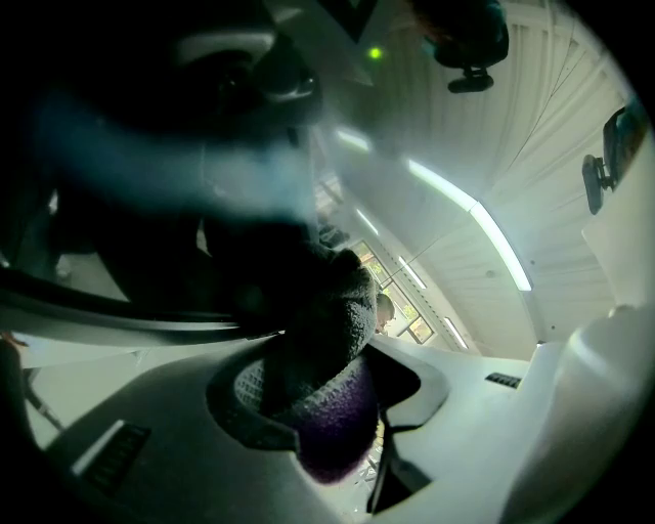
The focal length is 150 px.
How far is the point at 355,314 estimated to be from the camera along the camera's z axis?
0.308ft

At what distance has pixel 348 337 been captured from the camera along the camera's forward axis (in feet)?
0.280

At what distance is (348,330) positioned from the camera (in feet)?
0.286

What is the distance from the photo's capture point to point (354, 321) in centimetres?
9.1

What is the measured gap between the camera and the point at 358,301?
0.100m
